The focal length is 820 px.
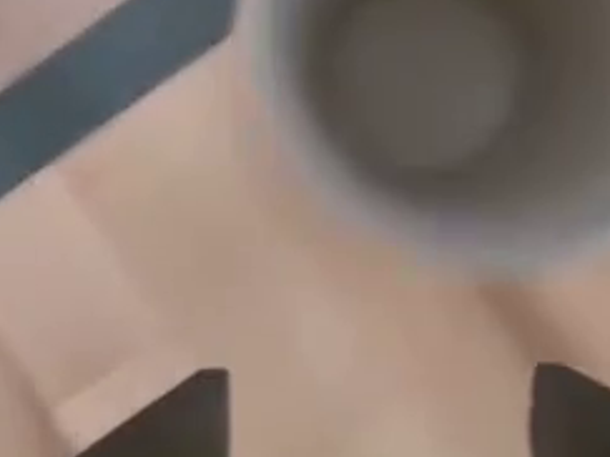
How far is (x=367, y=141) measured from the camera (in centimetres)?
24.5

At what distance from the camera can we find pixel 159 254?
0.821ft

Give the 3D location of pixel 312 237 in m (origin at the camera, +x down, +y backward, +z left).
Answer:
(0.003, -0.248, -0.002)

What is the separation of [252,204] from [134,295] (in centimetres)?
4.6

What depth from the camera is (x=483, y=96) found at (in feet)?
0.80

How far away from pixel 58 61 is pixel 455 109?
0.392 feet

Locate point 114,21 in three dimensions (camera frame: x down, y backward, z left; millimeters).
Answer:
(-61, -244, 57)

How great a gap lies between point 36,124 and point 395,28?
11.2 centimetres

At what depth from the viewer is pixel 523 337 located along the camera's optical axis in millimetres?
249

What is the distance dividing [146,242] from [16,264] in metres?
0.04

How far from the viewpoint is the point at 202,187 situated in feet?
0.81

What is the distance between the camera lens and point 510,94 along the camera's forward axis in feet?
0.80

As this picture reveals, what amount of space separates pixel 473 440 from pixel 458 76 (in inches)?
4.43

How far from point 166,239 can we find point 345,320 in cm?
6.0

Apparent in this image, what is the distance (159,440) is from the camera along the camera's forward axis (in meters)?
0.08

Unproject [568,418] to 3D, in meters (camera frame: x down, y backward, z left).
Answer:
(0.022, -0.091, -0.030)

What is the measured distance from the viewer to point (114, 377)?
255 mm

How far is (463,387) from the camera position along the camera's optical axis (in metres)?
0.25
